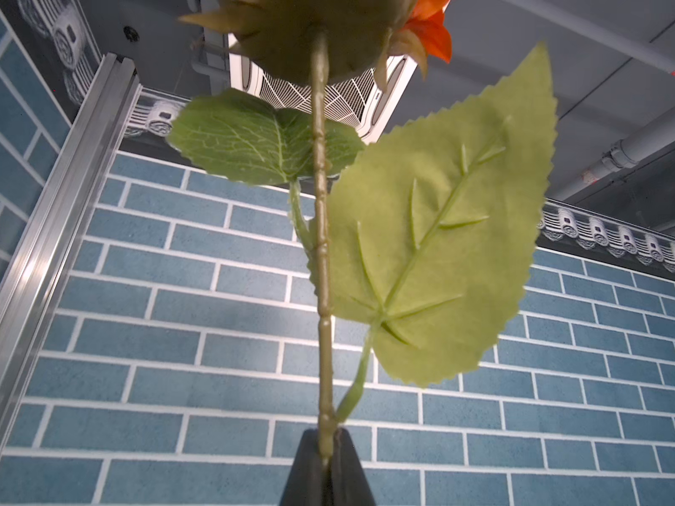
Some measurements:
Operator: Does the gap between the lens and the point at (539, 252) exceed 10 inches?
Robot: Yes.
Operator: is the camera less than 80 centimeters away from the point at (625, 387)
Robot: Yes.
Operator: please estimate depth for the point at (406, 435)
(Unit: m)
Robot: Its depth is about 0.341 meters.
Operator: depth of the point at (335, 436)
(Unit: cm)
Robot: The point at (335, 436) sits about 8.4 centimeters away.
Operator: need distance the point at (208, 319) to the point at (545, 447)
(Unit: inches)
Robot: Best guess: 18.8 inches.
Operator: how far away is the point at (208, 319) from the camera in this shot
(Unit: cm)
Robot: The point at (208, 319) sits about 32.3 centimeters away.
